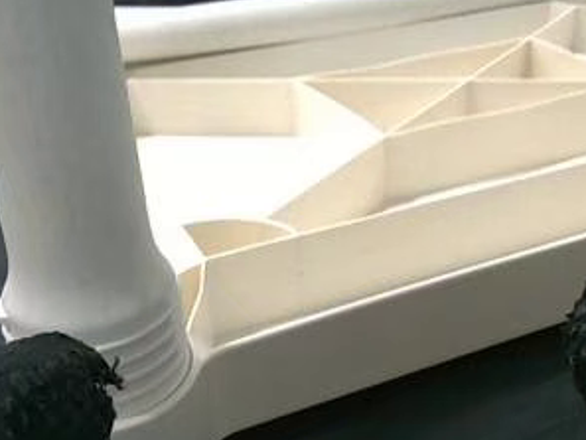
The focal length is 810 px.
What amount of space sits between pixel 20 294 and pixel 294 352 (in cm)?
8.9

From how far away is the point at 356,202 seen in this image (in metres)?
0.320

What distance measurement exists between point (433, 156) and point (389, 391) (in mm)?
117

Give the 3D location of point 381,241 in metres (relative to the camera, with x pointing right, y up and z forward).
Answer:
(0.026, -0.007, 0.237)

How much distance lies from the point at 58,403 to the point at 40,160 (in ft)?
0.314

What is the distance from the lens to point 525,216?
0.821ft

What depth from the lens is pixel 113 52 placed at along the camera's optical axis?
0.175 metres

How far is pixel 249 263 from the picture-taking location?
9.26 inches

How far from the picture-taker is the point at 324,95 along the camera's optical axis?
41.4 cm

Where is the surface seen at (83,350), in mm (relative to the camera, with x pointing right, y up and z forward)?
(-25, -15, 92)

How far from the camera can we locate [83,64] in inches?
6.70

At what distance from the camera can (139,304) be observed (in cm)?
18.6

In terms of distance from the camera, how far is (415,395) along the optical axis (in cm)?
26.0

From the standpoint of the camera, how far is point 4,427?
0.072 metres

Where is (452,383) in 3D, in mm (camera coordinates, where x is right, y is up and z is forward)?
(53, -55, 265)

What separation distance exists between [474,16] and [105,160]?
1.348 ft

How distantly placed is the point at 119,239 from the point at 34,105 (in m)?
0.034

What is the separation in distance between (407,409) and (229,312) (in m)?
0.067
